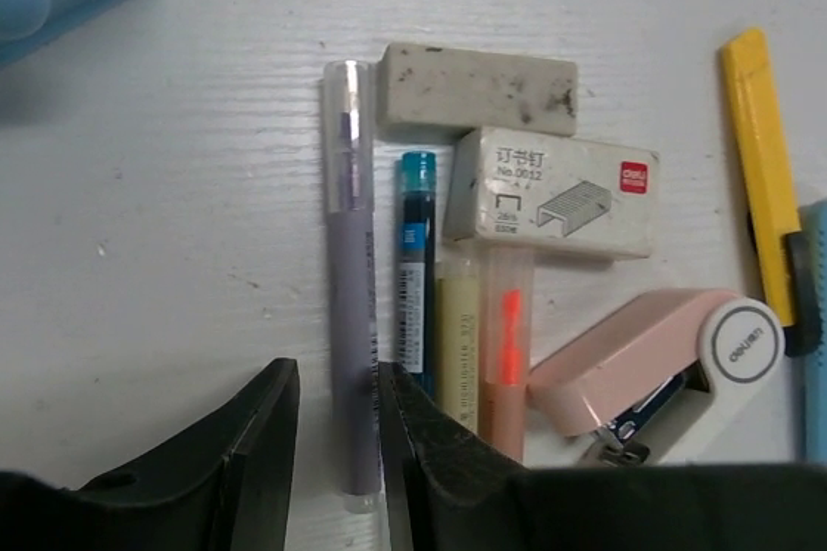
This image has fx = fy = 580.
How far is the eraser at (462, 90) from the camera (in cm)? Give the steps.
True size ≈ 5.5 cm
Edge pixels: (378, 90), (576, 90)
Size in the image = 576 − 378 = 198 px
Depth = focal length × true size / size in the image = 580 × 5.5 / 198 = 16.1 cm
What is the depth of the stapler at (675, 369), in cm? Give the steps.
True size ≈ 6.3 cm
Edge pixels: (578, 436), (767, 307)
Size in the image = √((767 − 578)² + (436 − 307)²) = 229 px
Depth = focal length × true size / size in the image = 580 × 6.3 / 229 = 16.0 cm
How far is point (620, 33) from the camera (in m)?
0.171
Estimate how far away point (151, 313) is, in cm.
14.9
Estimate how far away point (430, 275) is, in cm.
15.7
